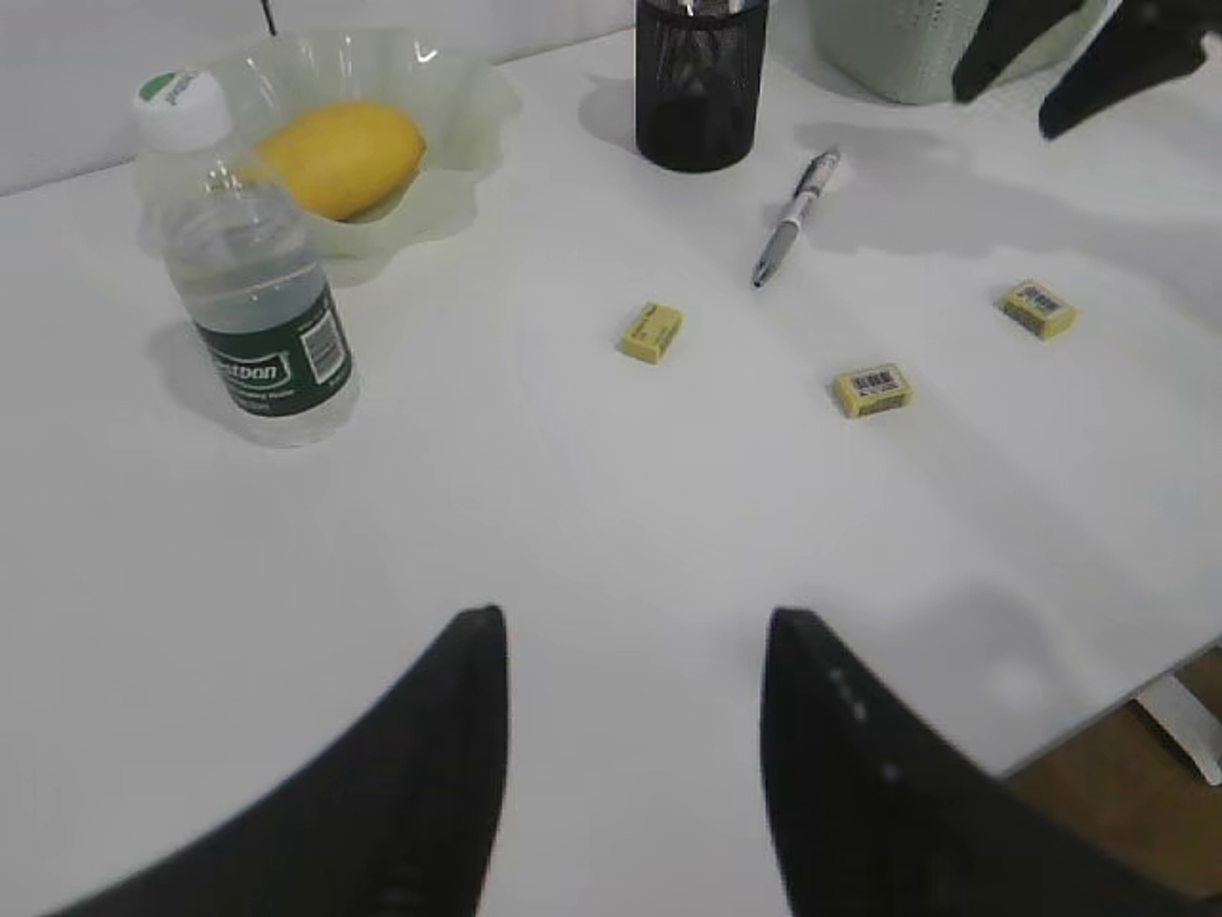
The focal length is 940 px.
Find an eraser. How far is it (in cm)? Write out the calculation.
Position in the image: (871, 390)
Edge pixels: (838, 398), (905, 382)
Apparent size = sqrt((905 - 838)^2 + (398 - 382)^2) = 69 px
Actual size: about 3.3 cm
Distance = focal length * actual size / apparent size = 940 * 3.3 / 69 = 45.0 cm
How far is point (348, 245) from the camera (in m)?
0.507
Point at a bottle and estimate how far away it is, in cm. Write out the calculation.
Position in the image: (226, 228)
Edge pixels: (151, 79), (329, 434)
Apparent size = sqrt((329 - 151)^2 + (434 - 79)^2) = 397 px
Actual size: about 16.7 cm
Distance = focal length * actual size / apparent size = 940 * 16.7 / 397 = 39.5 cm
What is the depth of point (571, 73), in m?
0.675
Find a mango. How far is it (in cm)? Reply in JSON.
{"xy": [346, 153], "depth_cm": 52.9}
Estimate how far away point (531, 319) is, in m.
0.504
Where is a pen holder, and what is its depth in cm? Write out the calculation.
Position in the image: (697, 46)
Edge pixels: (636, 85), (758, 85)
Apparent size = 758 - 636 = 122 px
Actual size: about 7.3 cm
Distance = focal length * actual size / apparent size = 940 * 7.3 / 122 = 56.2 cm
